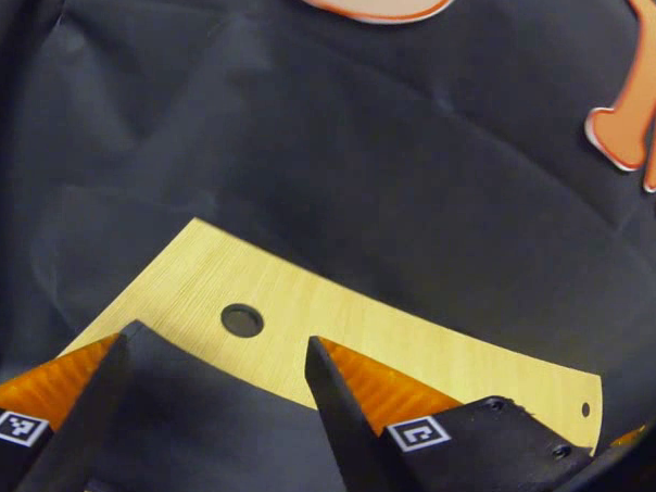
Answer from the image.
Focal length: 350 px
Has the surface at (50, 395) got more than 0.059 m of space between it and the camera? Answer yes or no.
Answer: yes
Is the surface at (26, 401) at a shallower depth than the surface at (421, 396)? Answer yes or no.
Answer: yes
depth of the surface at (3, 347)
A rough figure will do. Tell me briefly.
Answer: It's 0.60 m away.
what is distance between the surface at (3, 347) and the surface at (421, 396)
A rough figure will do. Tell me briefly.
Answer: My estimate is 1.04 m.
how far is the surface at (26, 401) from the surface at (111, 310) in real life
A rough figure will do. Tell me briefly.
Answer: Roughly 0.31 m in a straight line.
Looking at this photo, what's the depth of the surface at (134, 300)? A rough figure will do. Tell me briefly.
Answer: 0.37 m.
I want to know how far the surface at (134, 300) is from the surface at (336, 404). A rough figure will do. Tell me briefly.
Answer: 0.34 m
